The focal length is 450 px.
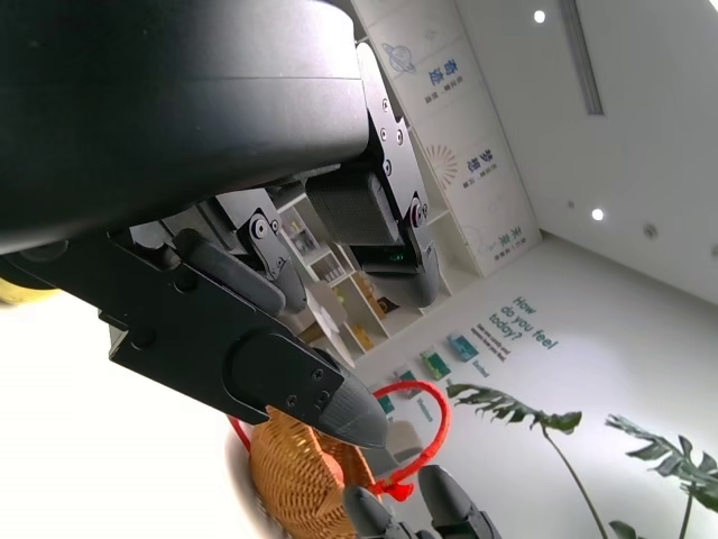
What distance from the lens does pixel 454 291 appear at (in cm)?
418.2

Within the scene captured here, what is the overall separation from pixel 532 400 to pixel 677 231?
140.4cm

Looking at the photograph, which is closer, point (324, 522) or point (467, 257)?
point (324, 522)

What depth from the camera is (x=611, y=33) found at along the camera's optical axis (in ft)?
7.580

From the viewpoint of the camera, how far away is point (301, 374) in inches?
4.01

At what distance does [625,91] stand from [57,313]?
2882 mm

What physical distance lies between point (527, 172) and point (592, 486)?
244.3 centimetres

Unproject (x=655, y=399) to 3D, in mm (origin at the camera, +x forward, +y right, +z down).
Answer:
(2628, 1735, 774)

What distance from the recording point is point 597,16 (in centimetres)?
232.9

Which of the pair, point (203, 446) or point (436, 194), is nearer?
point (203, 446)

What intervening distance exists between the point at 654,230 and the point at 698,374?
36.26 inches

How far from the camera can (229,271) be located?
0.320 ft

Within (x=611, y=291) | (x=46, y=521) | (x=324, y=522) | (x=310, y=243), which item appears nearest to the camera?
(x=46, y=521)

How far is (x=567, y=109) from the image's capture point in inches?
115.56

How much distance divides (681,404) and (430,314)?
2.028 metres

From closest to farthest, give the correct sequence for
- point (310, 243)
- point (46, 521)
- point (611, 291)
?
point (46, 521)
point (611, 291)
point (310, 243)

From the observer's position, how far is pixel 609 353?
2.975 metres

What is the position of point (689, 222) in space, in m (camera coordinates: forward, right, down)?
(2.590, 1.908, -0.274)

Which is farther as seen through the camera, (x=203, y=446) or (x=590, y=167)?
(x=590, y=167)

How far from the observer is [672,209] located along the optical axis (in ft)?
8.649

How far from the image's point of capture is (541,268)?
3.861 meters

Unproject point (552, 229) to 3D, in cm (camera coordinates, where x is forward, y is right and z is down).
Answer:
(401.6, 169.8, -36.2)

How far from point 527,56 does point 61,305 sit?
328.1 cm
